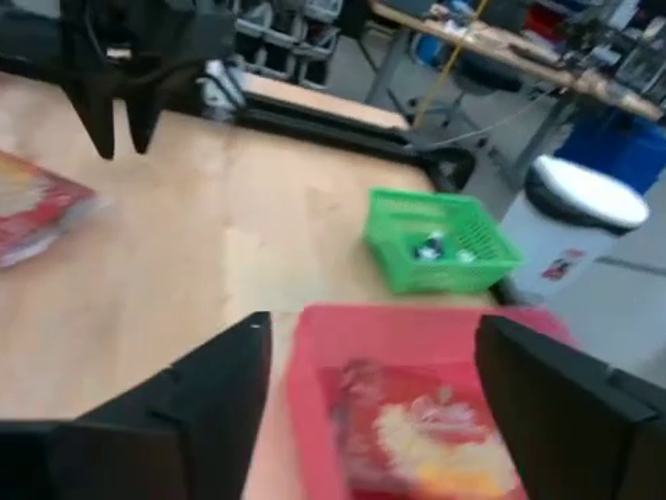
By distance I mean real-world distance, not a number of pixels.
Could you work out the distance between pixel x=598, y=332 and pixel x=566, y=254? Approximately 25.0 inches
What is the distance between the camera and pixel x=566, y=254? Approximately 67.2 inches
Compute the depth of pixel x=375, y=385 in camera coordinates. Approximately 12.5 inches
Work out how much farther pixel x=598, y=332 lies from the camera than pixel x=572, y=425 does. Approximately 79.5 inches
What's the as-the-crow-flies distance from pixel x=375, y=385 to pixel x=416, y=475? Approximately 2.6 inches
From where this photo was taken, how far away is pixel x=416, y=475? Approximately 10.6 inches
